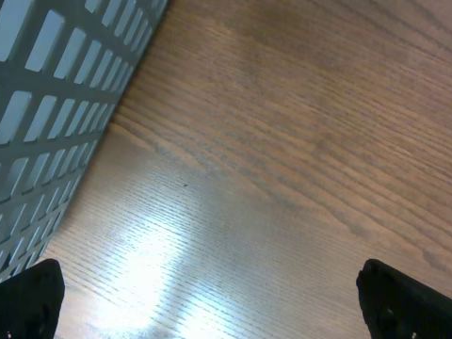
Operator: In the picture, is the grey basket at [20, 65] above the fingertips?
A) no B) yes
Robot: B
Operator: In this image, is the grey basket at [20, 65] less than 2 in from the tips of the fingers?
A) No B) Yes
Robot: A
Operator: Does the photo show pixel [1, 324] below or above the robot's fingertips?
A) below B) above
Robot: A
